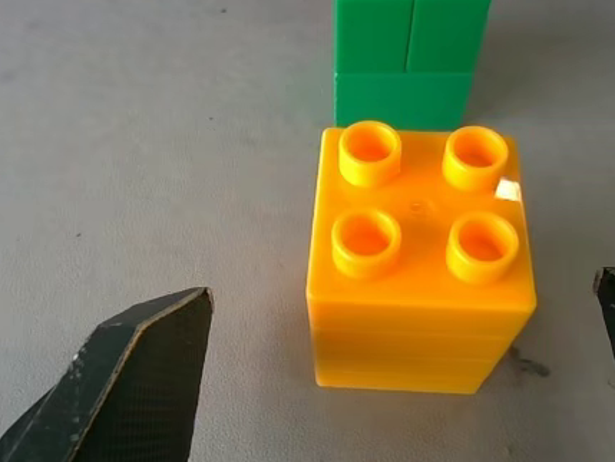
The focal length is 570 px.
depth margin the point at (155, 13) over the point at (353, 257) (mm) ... 89
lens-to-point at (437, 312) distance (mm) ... 78
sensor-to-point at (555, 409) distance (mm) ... 96
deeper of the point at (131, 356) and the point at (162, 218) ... point at (162, 218)
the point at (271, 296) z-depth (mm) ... 113
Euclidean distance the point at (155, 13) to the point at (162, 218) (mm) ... 72
